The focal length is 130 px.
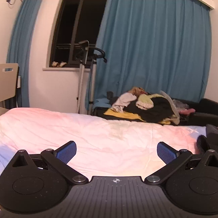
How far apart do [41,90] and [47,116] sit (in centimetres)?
131.6

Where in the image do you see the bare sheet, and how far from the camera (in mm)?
(101, 132), 503 mm

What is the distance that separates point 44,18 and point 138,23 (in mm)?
1338

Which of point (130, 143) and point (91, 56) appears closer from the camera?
point (130, 143)

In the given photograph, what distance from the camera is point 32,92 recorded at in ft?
5.324

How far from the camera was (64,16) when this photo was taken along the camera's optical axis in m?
1.418

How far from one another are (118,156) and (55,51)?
69.14 inches

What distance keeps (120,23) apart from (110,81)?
78.7cm

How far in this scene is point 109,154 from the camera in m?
0.386

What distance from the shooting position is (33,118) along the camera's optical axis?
499 millimetres

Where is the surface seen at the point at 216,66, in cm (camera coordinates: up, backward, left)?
(65.2, -126.3, -157.3)

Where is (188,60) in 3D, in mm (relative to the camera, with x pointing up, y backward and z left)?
(698, -1440, -1109)

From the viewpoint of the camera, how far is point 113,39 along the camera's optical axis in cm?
136.4

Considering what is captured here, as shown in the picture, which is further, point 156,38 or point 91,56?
point 156,38

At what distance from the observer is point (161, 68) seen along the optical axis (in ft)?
4.853

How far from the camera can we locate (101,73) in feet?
4.919

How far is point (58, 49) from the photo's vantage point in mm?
1589

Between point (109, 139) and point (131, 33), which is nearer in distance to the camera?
point (109, 139)
